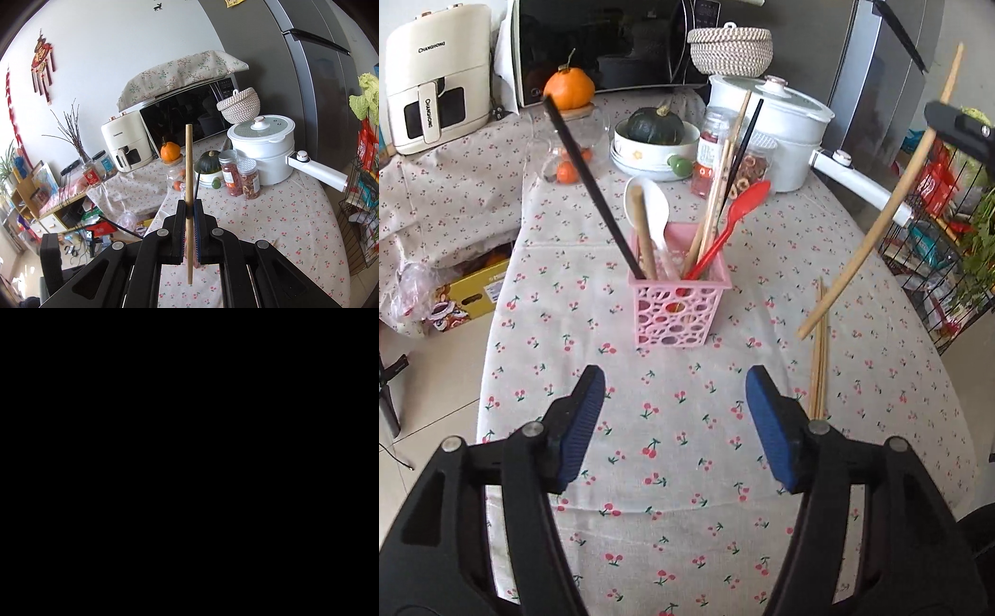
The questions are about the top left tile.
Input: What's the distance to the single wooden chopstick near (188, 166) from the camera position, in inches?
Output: Maybe 5.3 inches.
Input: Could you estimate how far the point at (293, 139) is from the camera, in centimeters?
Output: I'd estimate 37.0 centimeters.
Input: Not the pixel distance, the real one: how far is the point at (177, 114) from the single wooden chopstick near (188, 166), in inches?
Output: ~21.0 inches
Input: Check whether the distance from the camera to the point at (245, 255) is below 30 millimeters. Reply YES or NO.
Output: NO
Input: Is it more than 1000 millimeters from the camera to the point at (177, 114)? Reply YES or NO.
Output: NO
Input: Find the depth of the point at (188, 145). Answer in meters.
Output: About 0.141 meters from the camera.
